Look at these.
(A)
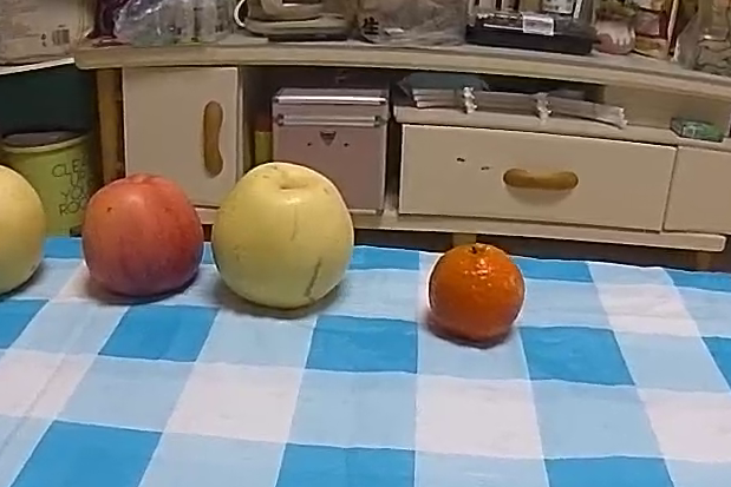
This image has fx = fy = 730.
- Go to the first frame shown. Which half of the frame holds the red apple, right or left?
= left
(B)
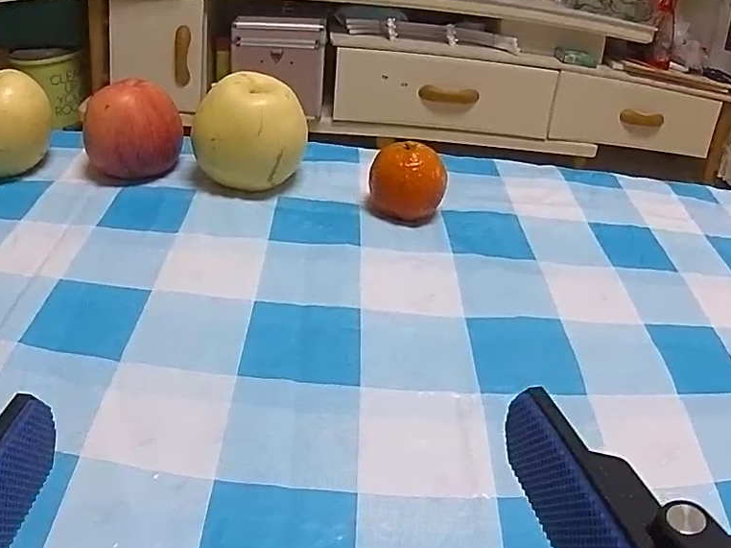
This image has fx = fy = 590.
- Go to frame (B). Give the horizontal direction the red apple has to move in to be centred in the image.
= right
